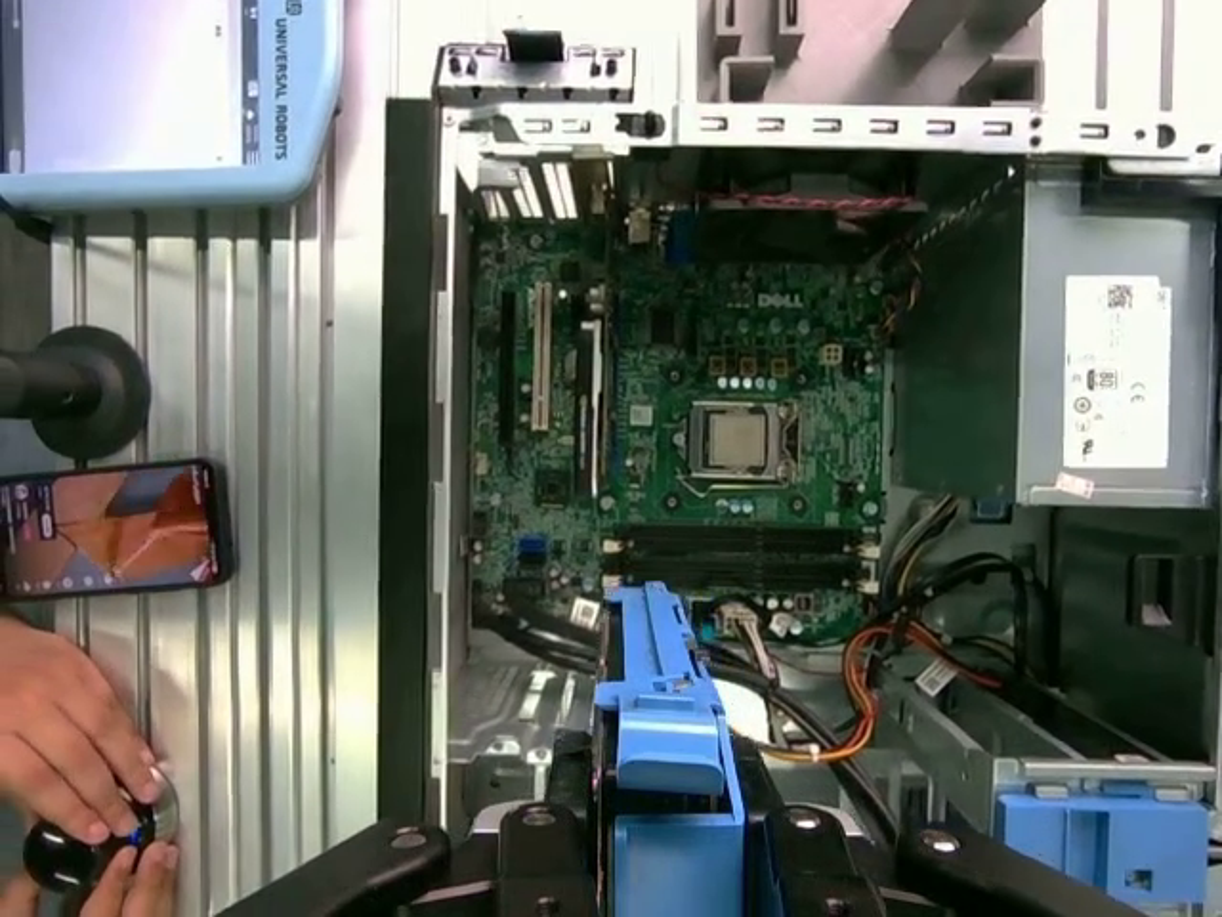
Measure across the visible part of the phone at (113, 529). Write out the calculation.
Real span ≈ 7.6 cm
Edge pixels: (109, 469), (118, 591)
Apparent span = sqrt((118 - 109)^2 + (591 - 469)^2) = 122 px
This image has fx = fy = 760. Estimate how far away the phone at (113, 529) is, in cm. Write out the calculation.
Depth = focal length * real span / apparent span = 760 * 7.6 / 122 = 47.3 cm
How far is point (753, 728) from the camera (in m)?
0.398
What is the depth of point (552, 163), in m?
0.329
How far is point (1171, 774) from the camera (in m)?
0.301
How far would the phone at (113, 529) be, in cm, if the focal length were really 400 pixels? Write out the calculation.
Depth = focal length * real span / apparent span = 400 * 7.6 / 122 = 24.9 cm
